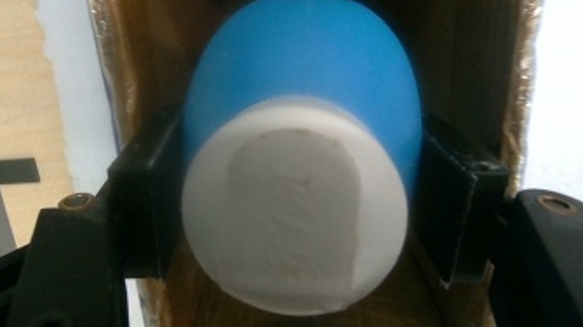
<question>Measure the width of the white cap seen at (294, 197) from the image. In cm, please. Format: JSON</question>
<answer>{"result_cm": 4.2}</answer>
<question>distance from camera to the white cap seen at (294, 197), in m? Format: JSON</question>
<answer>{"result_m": 0.068}</answer>
